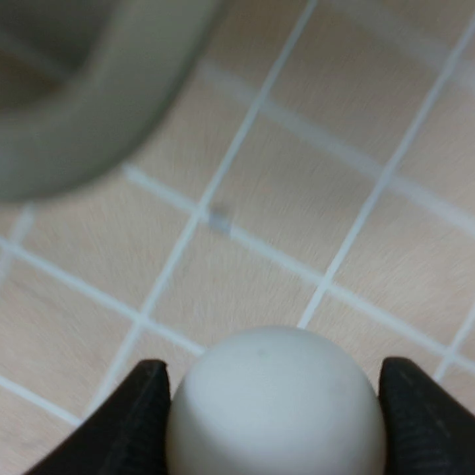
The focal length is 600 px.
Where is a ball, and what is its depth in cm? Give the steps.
Pixel: (276, 408)
Edge pixels: (172, 401), (377, 401)
Size in pixels = 377 - 172 = 205 px
Physical size ~ 3.7 cm
Depth = focal length * physical size / size in pixels = 600 * 3.7 / 205 = 10.8 cm
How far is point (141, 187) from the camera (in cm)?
18.5
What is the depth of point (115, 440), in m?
0.086
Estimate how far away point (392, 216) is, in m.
0.187
